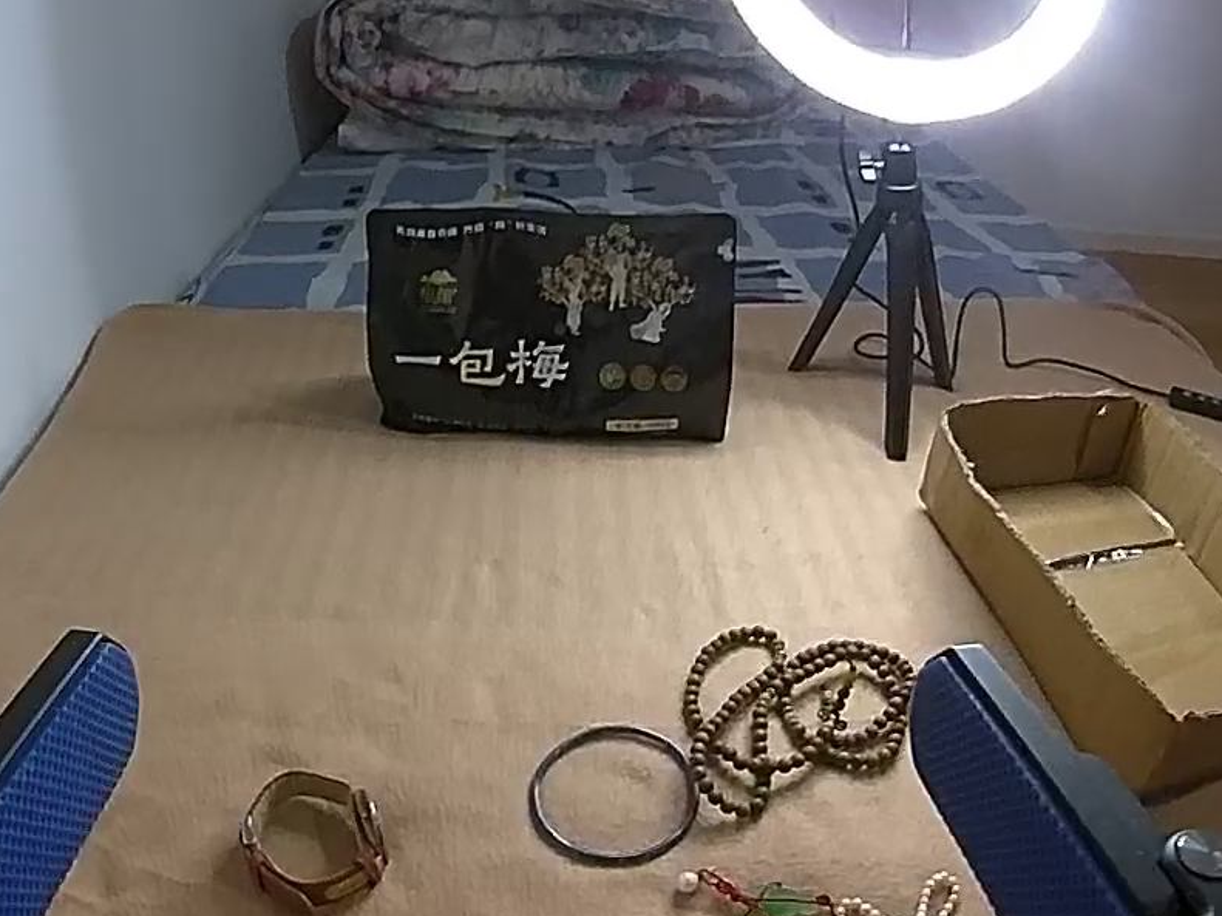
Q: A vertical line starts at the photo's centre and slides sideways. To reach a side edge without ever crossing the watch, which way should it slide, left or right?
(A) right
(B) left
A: (A) right
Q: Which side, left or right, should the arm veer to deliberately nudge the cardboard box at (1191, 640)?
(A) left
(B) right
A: (B) right
